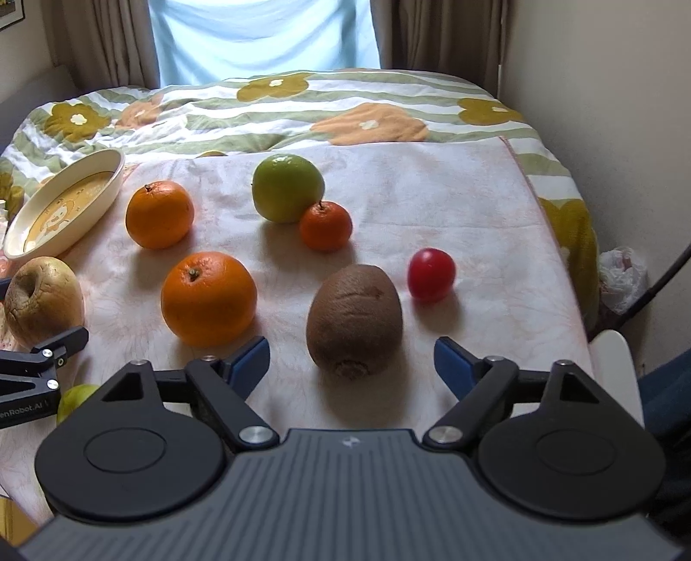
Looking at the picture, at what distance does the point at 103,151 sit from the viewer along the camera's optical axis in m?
0.316

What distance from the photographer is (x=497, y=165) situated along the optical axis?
0.286 meters

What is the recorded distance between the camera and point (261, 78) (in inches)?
40.81

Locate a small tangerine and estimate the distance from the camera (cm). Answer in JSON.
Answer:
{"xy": [326, 227], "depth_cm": 21.1}

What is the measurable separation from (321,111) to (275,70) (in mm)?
772

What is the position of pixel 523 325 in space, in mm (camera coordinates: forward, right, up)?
(174, 107, -37)

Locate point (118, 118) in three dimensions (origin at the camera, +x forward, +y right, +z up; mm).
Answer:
(979, -954, 610)

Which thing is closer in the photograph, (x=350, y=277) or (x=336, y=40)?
(x=350, y=277)

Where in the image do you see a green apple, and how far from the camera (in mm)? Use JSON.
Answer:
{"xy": [287, 188], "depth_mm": 218}

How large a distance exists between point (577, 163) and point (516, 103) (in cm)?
45.5

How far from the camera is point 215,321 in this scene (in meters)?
0.156

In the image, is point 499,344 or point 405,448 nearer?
point 405,448

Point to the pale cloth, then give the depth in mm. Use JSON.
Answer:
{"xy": [432, 194], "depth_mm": 264}

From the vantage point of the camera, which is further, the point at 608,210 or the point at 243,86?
the point at 243,86

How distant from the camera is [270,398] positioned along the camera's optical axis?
15.7 centimetres

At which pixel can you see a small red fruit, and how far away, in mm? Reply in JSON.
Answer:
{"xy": [431, 274], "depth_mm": 182}

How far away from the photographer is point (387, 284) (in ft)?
0.546

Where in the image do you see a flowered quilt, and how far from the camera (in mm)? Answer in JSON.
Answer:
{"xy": [302, 112], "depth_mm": 826}

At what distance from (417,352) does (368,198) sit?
141 mm

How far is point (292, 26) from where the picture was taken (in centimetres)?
117.7

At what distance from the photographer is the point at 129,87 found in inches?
45.39

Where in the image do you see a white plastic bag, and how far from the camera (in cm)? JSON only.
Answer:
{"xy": [622, 276], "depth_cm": 51.2}

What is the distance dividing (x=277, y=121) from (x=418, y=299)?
2.536ft
